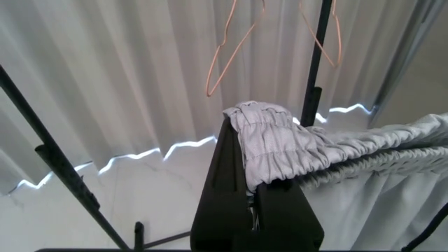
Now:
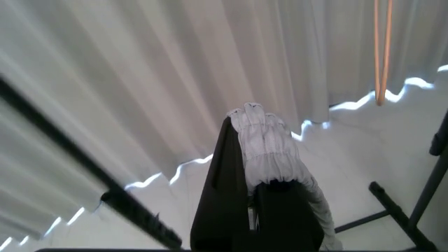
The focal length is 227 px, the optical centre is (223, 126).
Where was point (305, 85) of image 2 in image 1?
[233, 102]
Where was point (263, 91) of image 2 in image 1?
[199, 101]
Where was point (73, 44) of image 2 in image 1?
[24, 24]
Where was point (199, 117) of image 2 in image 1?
[139, 114]
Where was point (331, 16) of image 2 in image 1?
[256, 52]
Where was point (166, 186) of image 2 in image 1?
[95, 175]
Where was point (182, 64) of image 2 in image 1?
[129, 64]
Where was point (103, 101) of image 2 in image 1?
[45, 82]
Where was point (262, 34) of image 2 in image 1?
[202, 54]
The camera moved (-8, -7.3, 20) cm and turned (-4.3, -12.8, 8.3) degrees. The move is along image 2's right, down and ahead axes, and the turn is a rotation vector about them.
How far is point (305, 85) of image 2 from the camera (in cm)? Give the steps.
In image 1: (233, 102)
Lens distortion: small
With the camera's turn undone = (233, 102) rotated by (4.3, 12.8, -8.3) degrees = (280, 78)
Disparity in x = 280 - 305 = -25 px
Pixels from centre = 280 - 223 = 57 px
Depth = (focal length * move right - pixels from centre * move ahead) / disparity = (227 * (-8) - 57 * 20) / (-25) = (-1816 - 1140) / (-25) = -2956 / (-25) = 118.2 cm
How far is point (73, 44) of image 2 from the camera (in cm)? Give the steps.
In image 1: (24, 24)
Lens distortion: small
With the camera's turn undone = (24, 24) rotated by (4.3, 12.8, -8.3) degrees = (84, 44)
Disparity in x = 84 - 73 = 11 px
Pixels from centre = 84 - 223 = -139 px
Depth = (focal length * move right - pixels from centre * move ahead) / disparity = (227 * (-8) - (-139) * 20) / 11 = (-1816 - (-2780)) / 11 = 964 / 11 = 87.6 cm
